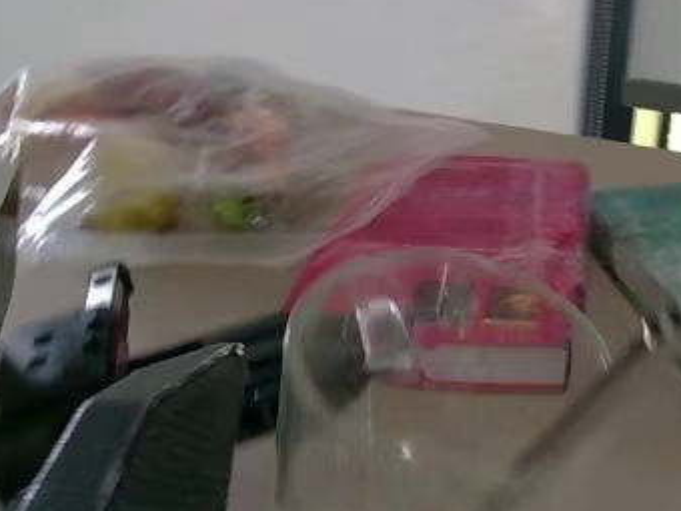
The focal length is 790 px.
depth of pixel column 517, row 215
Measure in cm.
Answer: 49.1 cm
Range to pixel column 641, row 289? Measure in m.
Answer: 0.430 m
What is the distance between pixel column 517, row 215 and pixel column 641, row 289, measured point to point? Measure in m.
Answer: 0.095 m
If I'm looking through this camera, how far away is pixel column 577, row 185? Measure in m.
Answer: 0.527 m
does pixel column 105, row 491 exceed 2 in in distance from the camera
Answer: yes
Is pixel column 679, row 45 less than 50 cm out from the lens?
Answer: no
